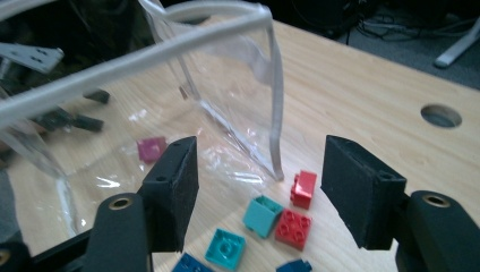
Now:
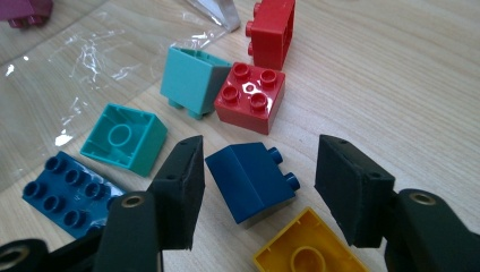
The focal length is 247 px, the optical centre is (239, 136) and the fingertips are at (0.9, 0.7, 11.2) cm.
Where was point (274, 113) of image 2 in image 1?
[306, 239]
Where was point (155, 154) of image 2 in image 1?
[241, 260]
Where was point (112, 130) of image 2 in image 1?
[220, 245]
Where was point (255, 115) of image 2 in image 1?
[297, 242]
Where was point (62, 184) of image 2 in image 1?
out of view
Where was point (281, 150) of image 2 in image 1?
[310, 262]
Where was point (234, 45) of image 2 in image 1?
[280, 190]
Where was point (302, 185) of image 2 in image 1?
out of view
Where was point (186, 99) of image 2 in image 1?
[256, 226]
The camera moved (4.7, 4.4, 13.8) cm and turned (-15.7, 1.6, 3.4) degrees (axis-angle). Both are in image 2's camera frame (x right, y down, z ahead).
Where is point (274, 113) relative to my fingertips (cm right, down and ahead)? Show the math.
Same point in image 1: (306, 239)
Lens distortion: small
Without the rotation = (306, 239) rotated by (15.7, -1.6, -3.4) degrees = (298, 162)
Disparity in y = 162 - 113 = 49 px
Pixels from centre = 162 - 136 = 26 px
Depth = (focal length * move down - pixels from centre * move ahead) / disparity = (247 * 4.4 - 26 * 13.8) / 49 = (1086.8 - 358.8) / 49 = 728 / 49 = 14.9 cm
Right of the camera = (x - centre x) * depth / focal length = (274 - 239) * 14.9 / 247 = 2.1 cm
Down from the camera = (y - centre y) * depth / focal length = (113 - 136) * 14.9 / 247 = -1.4 cm
Offset = (right, down, depth) - fingertips = (2.1, -1.4, 14.9) - (0.9, 0.7, 11.2) = (1.2, -2.1, 3.7) cm
Would the fingertips close on that exact spot? no
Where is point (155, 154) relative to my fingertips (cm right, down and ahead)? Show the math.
Same point in image 1: (241, 260)
Lens distortion: small
Without the rotation = (241, 260) rotated by (15.7, -1.6, -3.4) degrees = (239, 184)
Disparity in x = 239 - 155 = 84 px
Pixels from centre = 239 - 239 = 0 px
Depth = (focal length * move right - pixels from centre * move ahead) / disparity = (247 * 4.7 - 0 * 13.8) / 84 = (1160.9 - 0) / 84 = 1160.9 / 84 = 13.8 cm
Right of the camera = (x - centre x) * depth / focal length = (155 - 239) * 13.8 / 247 = -4.7 cm
Down from the camera = (y - centre y) * depth / focal length = (154 - 136) * 13.8 / 247 = 1.0 cm
Offset = (right, down, depth) - fingertips = (-4.7, 1.0, 13.8) - (0.9, 0.7, 11.2) = (-5.6, 0.3, 2.6) cm
Would the fingertips close on that exact spot? no
